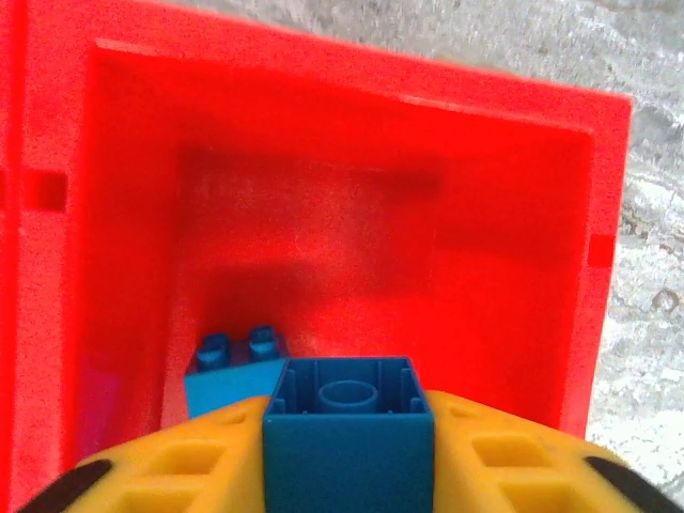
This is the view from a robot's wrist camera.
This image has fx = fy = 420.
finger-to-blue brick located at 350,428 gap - 1.5 cm.
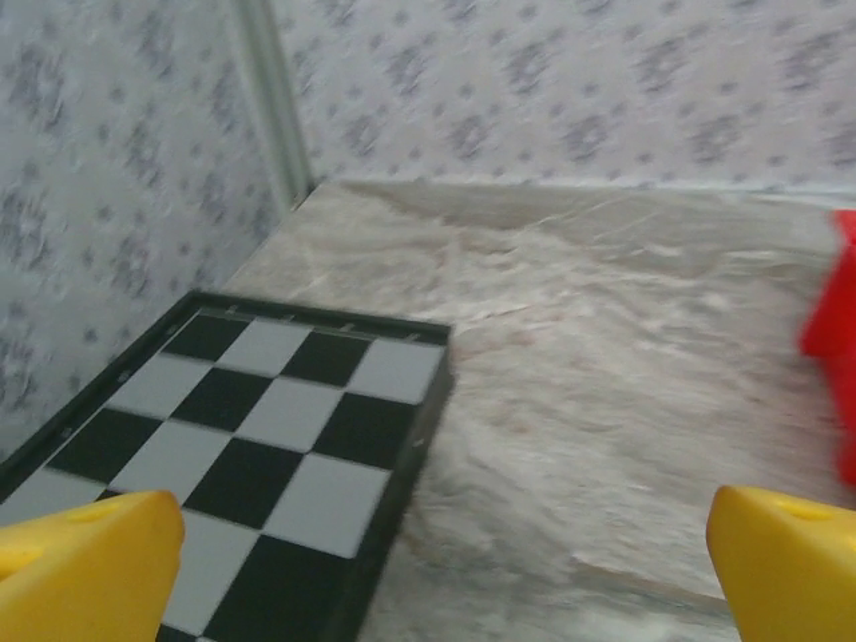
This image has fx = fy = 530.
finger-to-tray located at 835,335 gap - 29.2 cm.
